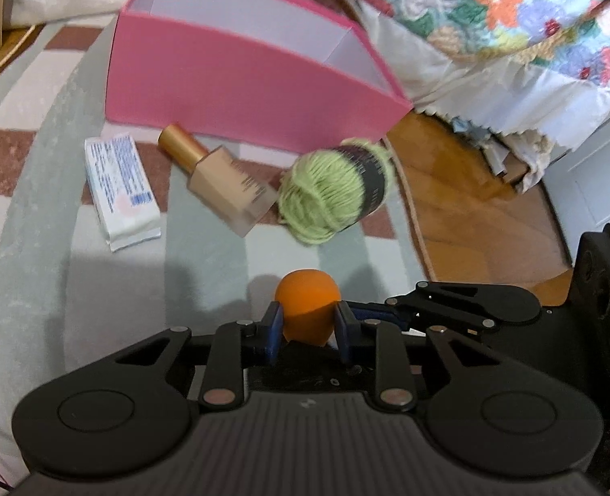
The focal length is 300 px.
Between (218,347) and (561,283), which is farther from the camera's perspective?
(561,283)

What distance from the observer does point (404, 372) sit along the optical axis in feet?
0.23

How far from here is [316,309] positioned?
0.485ft

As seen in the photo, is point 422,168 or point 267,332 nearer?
point 267,332

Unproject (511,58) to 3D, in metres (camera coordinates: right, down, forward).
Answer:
(0.469, -0.422, 0.457)

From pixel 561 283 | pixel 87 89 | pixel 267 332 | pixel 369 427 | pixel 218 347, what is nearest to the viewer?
pixel 369 427

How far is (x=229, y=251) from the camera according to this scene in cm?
22.0

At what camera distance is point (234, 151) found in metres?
0.27

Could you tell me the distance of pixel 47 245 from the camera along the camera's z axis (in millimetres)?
145

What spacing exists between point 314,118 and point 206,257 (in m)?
0.16

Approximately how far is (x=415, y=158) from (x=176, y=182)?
1.313 ft

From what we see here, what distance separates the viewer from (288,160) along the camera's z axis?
297mm

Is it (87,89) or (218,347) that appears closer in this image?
(218,347)

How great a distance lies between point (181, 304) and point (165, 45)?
0.18 m

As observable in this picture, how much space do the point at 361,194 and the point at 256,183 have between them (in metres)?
0.08

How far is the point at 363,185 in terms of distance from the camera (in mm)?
225

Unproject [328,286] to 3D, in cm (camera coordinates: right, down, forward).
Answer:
(1.2, 2.0, 15.5)

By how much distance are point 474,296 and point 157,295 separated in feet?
0.66

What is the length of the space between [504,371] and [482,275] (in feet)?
1.47

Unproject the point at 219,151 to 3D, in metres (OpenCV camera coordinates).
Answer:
(-0.064, -0.072, 0.213)

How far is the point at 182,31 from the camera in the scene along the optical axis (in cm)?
15.1

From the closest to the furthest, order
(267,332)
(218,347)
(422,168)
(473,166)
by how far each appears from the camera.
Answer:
1. (218,347)
2. (267,332)
3. (422,168)
4. (473,166)

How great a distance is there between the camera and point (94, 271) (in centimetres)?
16.0
